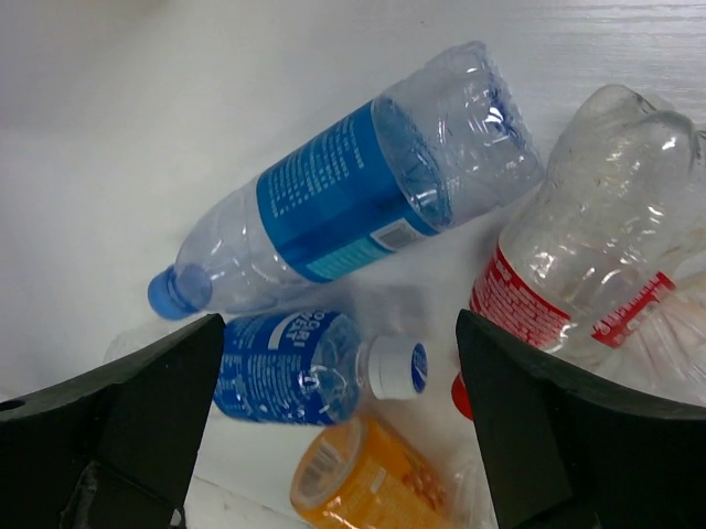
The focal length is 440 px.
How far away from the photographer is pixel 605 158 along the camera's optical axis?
0.138 m

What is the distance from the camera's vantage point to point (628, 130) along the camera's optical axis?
0.133 meters

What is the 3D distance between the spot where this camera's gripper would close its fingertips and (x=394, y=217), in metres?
0.048

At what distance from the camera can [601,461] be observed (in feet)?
0.208

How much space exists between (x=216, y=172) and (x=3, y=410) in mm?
212

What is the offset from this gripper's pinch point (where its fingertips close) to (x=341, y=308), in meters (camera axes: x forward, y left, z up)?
(0.114, 0.003, -0.005)

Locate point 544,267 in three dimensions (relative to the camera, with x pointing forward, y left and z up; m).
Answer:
(0.158, -0.069, 0.000)

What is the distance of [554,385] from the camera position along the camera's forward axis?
8.4 cm

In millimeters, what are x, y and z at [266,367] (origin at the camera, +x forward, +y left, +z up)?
(222, 45, -51)

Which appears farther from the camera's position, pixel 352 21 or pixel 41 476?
pixel 352 21

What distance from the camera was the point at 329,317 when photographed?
9.26 inches

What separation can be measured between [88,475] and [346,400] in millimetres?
159

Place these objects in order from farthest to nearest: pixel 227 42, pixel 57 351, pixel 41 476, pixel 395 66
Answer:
pixel 57 351, pixel 227 42, pixel 395 66, pixel 41 476

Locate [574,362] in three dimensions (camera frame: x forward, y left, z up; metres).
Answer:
(0.168, -0.085, -0.037)

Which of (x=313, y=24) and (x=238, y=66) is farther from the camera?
(x=238, y=66)

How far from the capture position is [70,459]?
7.0 cm

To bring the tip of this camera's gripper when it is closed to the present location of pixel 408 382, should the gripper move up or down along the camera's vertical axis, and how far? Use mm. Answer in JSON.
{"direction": "down", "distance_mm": 35}

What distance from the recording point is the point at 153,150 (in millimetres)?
281

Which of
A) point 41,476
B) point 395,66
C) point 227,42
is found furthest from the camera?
point 227,42

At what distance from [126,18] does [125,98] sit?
0.152 feet

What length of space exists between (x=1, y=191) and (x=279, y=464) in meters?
0.320

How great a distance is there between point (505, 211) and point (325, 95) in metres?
0.108

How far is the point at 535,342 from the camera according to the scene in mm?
164

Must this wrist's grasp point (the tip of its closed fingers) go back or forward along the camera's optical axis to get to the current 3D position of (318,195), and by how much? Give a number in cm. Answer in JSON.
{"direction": "forward", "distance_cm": 2.6}

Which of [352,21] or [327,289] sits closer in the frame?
[352,21]

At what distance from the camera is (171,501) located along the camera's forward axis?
4.25 inches

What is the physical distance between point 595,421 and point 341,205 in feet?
0.409
